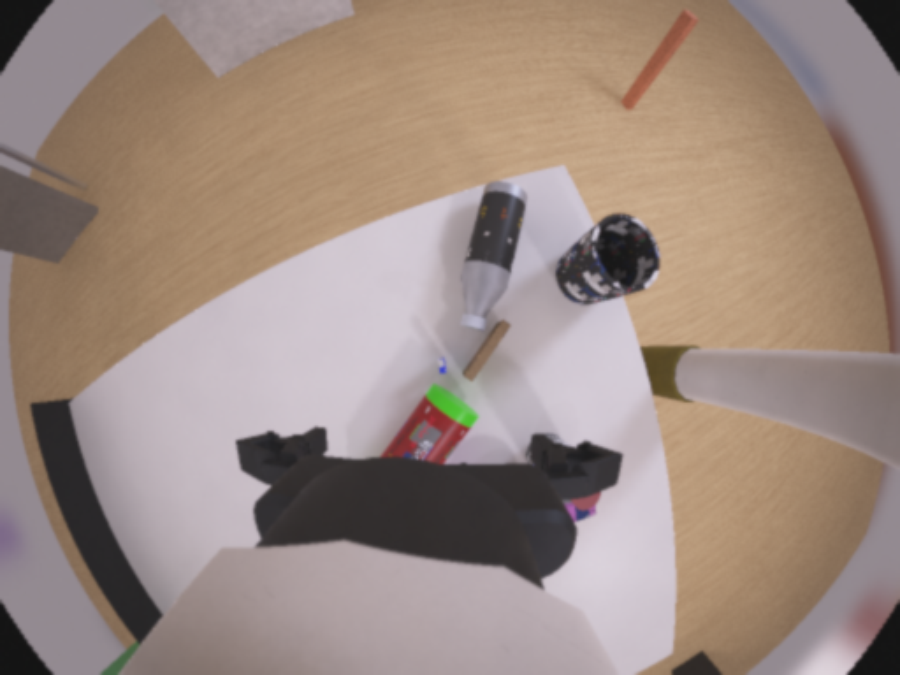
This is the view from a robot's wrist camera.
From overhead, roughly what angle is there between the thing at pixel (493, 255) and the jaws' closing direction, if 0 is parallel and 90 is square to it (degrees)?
76
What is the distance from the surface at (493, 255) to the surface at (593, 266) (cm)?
11.5
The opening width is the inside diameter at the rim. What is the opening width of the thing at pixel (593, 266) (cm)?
7.7
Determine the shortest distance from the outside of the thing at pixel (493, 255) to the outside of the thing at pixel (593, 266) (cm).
6.3
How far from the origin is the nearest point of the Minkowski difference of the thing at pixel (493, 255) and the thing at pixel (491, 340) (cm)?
0.9
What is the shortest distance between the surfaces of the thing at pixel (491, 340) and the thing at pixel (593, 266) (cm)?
9.4
